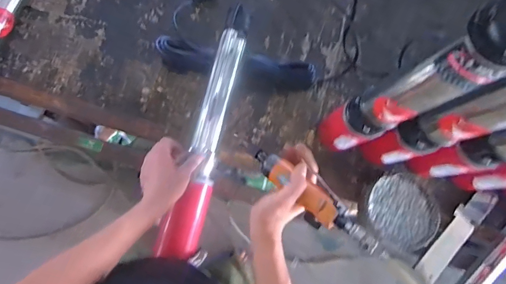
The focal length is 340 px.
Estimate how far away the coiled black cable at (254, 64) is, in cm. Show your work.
Opposite edges: (156, 49), (315, 80)
Physical size across the line of sight ≈ 35.5 cm
Apparent size = √((315 − 156)² + (80 − 49)²) = 162 px
Distance from the camera = focal length × physical size ÷ apparent size = 340 × 35.5 ÷ 162 = 74.5 cm
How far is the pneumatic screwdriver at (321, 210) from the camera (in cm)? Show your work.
Opposite edges: (261, 150), (384, 258)
Physical size across the line of sight ≈ 23.5 cm
Apparent size = √((384 − 261)² + (258 − 150)²) = 164 px
Distance from the camera = focal length × physical size ÷ apparent size = 340 × 23.5 ÷ 164 = 48.7 cm
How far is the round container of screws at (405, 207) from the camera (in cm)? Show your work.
Opposite edges: (373, 182), (432, 241)
Physical size across the line of sight ≈ 16.4 cm
Apparent size = √((432 − 373)² + (241 − 182)²) = 83 px
Distance from the camera = focal length × physical size ÷ apparent size = 340 × 16.4 ÷ 83 = 67.2 cm
